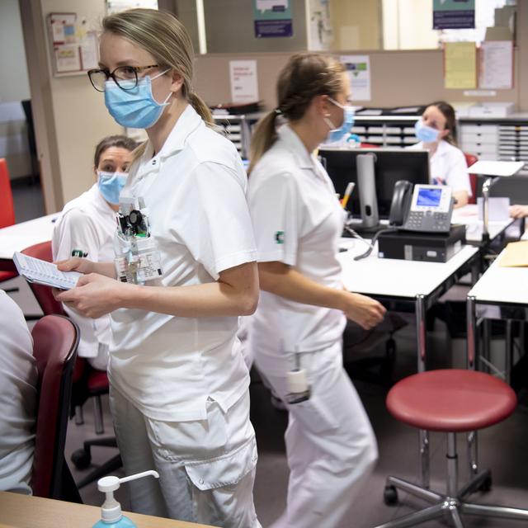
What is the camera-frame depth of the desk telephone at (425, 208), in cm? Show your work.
Edges: (396, 225), (451, 225)
True size across the view ~ 23.0 cm
Size in the image = 451 - 396 = 55 px
Focal length ~ 820 px
Distance from the camera = focal length * true size / size in the image = 820 * 23.0 / 55 = 342.9 cm
